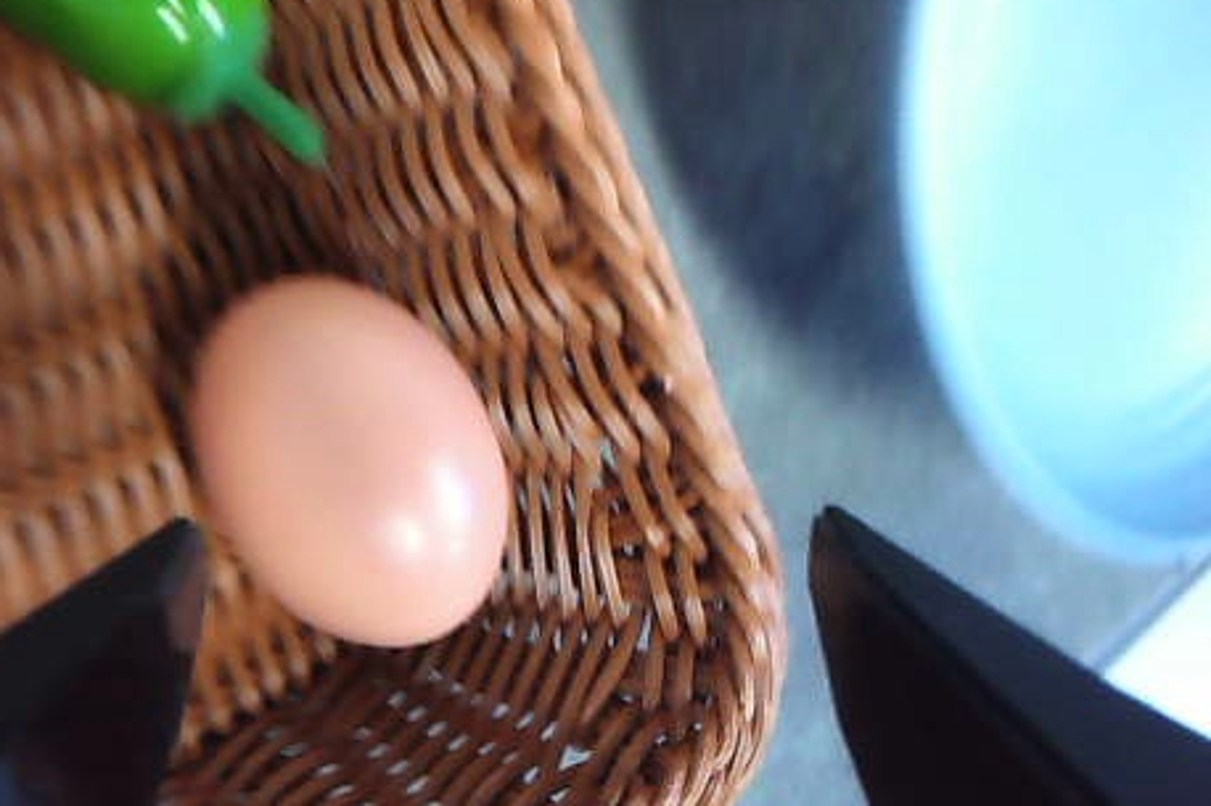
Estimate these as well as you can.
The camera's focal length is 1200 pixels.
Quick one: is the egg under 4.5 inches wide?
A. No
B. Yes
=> B.
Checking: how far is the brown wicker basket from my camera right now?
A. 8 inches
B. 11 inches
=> A.
